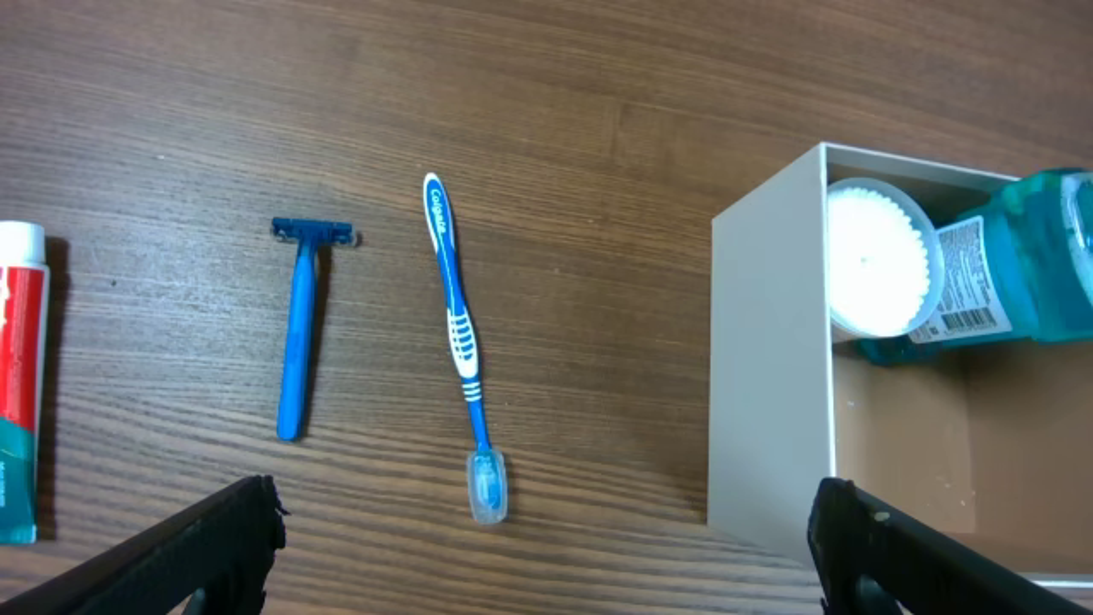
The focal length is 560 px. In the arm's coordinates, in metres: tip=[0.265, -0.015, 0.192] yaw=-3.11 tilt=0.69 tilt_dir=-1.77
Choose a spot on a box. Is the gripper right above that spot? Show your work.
Box: pixel (771, 357)
Where the gripper would land: (473, 453)
Gap right in the picture ≈ 0.137 m
Gap up in the picture ≈ 0.047 m
Picture right, in the arm's axes = (cos(yaw), sin(yaw)) = (cos(-3.11), sin(-3.11)) = (-1.000, -0.032)
Picture up, in the arm's axes = (-sin(yaw), cos(yaw)) = (0.032, -1.000)
Move = gap right × picture right + gap up × picture up = 0.137 × (-1.000, -0.032) + 0.047 × (0.032, -1.000) = (-0.135, -0.051) m
Target = tip + move = (0.265, -0.015) + (-0.135, -0.051) = (0.130, -0.066) m
Length of the move = √((-0.135)² + (-0.051)²) = 0.144 m
Lined up (within 0.02 m)? 0.144 ≥ 0.02, so no
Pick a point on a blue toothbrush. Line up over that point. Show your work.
Blue toothbrush: pixel (461, 342)
Where the gripper would land: (473, 453)
Gap right in the picture ≈ -0.007 m
Gap up in the picture ≈ 0.056 m
Picture right, in the arm's axes = (cos(yaw), sin(yaw)) = (cos(-3.11), sin(-3.11)) = (-1.000, -0.032)
Picture up, in the arm's axes = (-sin(yaw), cos(yaw)) = (0.032, -1.000)
Move = gap right × picture right + gap up × picture up = -0.007 × (-1.000, -0.032) + 0.056 × (0.032, -1.000) = (0.009, -0.056) m
Target = tip + move = (0.265, -0.015) + (0.009, -0.056) = (0.274, -0.071) m
Length of the move = √(0.009² + (-0.056)²) = 0.057 m
Lined up before the move (within 0.02 m)? 0.057 ≥ 0.02, so no
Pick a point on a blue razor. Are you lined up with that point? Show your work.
Blue razor: pixel (303, 333)
Where the gripper would land: (473, 453)
Gap right in the picture ≈ -0.085 m
Gap up in the picture ≈ 0.058 m
Picture right, in the arm's axes = (cos(yaw), sin(yaw)) = (cos(-3.11), sin(-3.11)) = (-1.000, -0.032)
Picture up, in the arm's axes = (-sin(yaw), cos(yaw)) = (0.032, -1.000)
Move = gap right × picture right + gap up × picture up = -0.085 × (-1.000, -0.032) + 0.058 × (0.032, -1.000) = (0.087, -0.055) m
Target = tip + move = (0.265, -0.015) + (0.087, -0.055) = (0.352, -0.070) m
Length of the move = √(0.087² + (-0.055)²) = 0.103 m
Lined up (within 0.02 m)? 0.103 ≥ 0.02, so no
